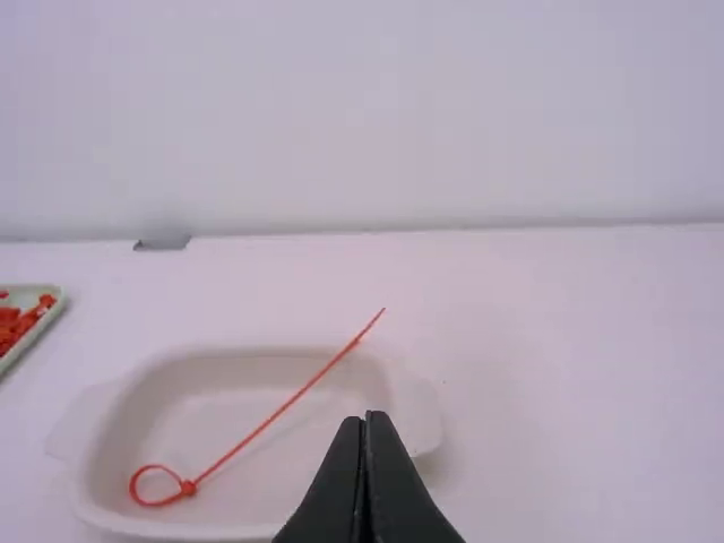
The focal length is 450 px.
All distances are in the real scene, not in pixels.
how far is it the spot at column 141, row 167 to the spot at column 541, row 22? about 0.491 m
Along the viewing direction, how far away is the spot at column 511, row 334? about 0.404 m
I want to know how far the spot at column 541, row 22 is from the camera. about 0.472 m
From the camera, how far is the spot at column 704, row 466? about 0.290 m
